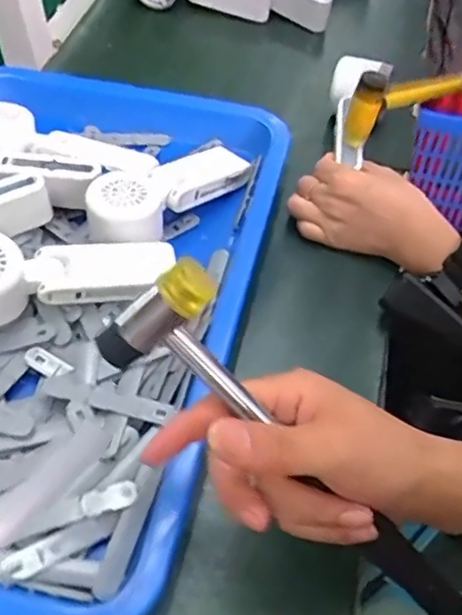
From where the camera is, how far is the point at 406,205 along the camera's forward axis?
0.50 meters

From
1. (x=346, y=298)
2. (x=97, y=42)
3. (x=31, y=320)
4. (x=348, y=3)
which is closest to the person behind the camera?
(x=31, y=320)

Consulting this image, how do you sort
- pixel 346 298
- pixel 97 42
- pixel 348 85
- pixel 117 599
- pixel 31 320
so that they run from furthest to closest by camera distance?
pixel 97 42 → pixel 348 85 → pixel 346 298 → pixel 31 320 → pixel 117 599

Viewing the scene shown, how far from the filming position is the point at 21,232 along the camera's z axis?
52.0cm

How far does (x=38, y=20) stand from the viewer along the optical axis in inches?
26.64

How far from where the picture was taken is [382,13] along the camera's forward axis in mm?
835

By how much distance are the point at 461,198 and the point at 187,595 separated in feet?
4.13

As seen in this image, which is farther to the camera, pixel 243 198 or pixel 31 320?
pixel 243 198

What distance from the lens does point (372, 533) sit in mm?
306

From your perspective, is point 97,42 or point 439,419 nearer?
point 439,419

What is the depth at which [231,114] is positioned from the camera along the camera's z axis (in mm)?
607

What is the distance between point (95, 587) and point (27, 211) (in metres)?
0.29

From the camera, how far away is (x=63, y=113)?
2.107 ft

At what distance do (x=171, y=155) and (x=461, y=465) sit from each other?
42.6 centimetres

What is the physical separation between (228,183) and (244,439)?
0.34 meters

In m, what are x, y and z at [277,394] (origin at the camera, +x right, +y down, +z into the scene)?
(0.024, 0.043, 0.312)

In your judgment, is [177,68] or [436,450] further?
[177,68]

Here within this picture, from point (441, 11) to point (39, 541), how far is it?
1.14m

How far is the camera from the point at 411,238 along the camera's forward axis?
0.51 meters

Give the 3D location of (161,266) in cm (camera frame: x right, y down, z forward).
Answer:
(-5.3, -3.2, 49.1)

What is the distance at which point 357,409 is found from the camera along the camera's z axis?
12.51 inches

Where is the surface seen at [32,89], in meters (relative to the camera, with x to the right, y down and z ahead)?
(-0.194, -0.213, 0.631)

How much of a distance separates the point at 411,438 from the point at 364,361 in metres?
0.16
